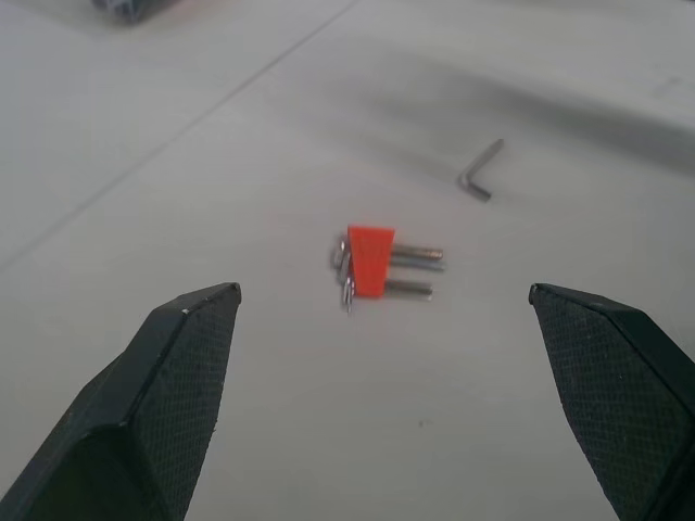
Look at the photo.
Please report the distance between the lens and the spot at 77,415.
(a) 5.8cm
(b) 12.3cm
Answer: a
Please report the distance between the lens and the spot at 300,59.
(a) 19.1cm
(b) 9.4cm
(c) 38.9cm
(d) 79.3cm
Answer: c
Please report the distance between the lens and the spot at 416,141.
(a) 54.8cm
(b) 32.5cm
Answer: b
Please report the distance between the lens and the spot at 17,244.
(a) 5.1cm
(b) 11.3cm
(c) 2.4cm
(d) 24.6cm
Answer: d
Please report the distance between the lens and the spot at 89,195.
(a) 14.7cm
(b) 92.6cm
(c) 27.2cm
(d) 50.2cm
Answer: c
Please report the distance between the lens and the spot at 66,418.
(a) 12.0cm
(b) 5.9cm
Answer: b
